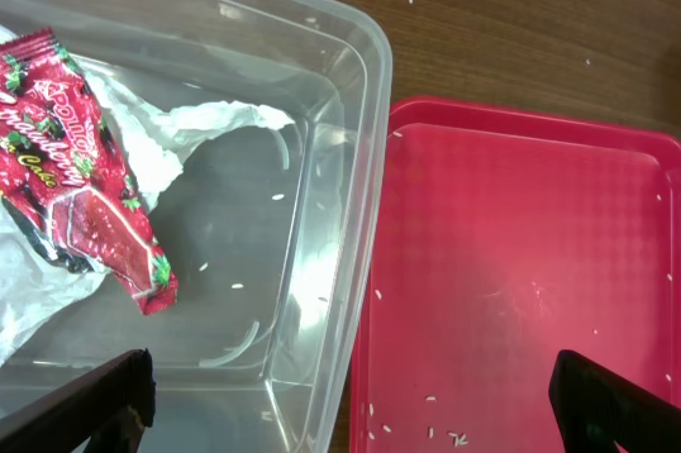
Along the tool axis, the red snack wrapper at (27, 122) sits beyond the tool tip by 0.111 m.
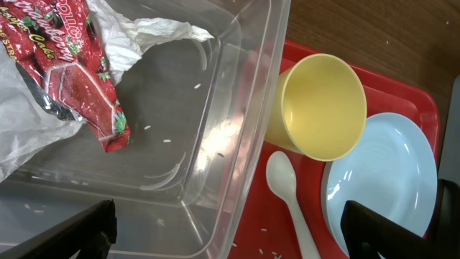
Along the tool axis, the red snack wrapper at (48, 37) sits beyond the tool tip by 0.099 m.
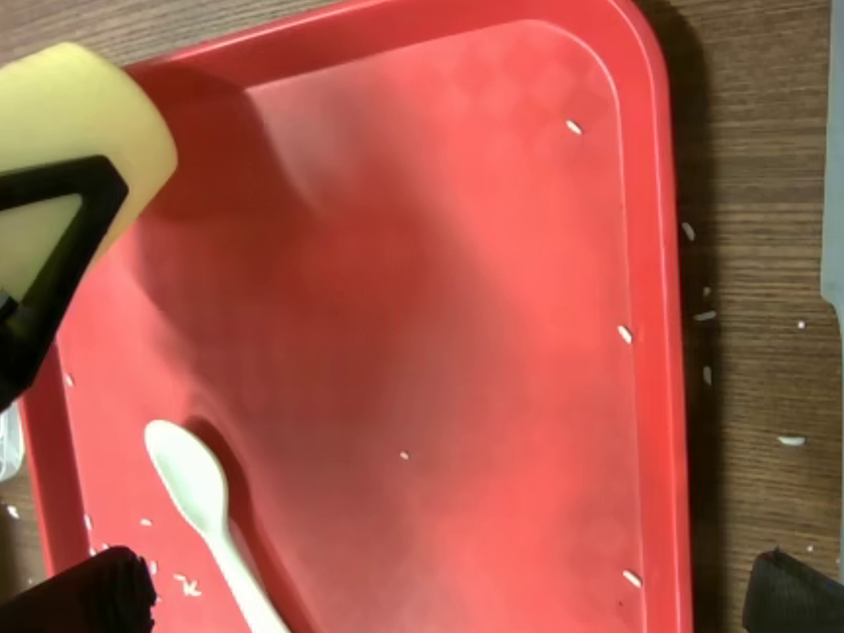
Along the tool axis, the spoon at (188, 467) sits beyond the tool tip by 0.156 m.
